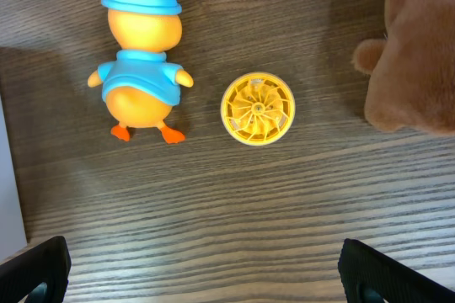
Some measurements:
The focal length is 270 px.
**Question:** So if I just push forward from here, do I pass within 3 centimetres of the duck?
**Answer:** no

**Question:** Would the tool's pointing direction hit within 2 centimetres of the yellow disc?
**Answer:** no

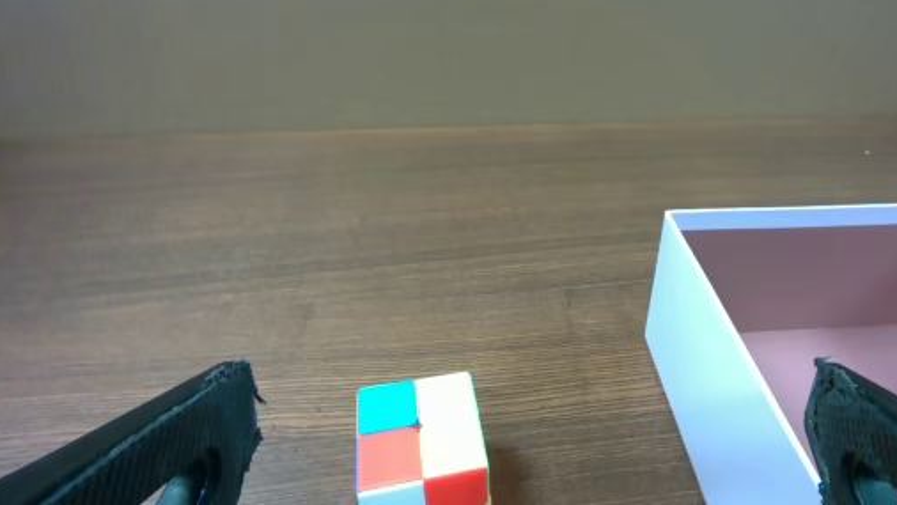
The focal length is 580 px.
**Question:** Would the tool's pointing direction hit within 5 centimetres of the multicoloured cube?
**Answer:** no

